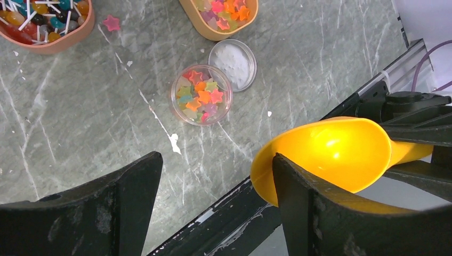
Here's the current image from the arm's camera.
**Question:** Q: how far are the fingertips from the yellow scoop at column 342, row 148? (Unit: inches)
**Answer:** 4.1 in.

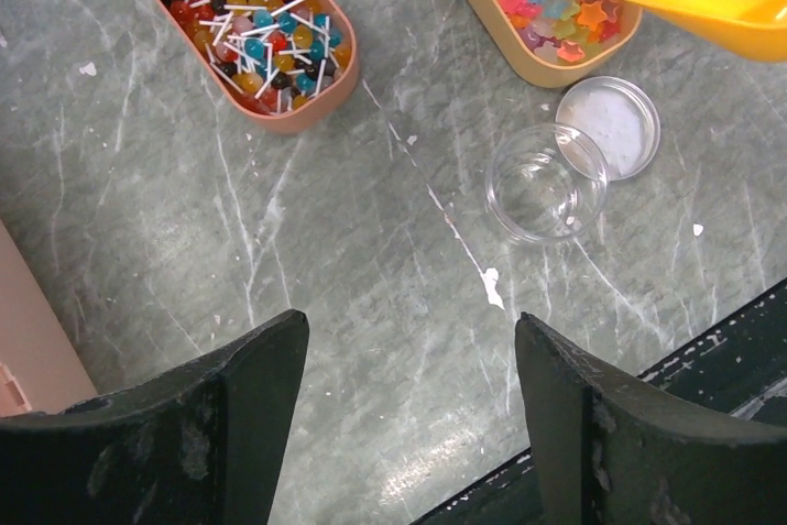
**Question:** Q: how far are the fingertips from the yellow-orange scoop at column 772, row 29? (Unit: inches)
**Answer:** 8.1 in.

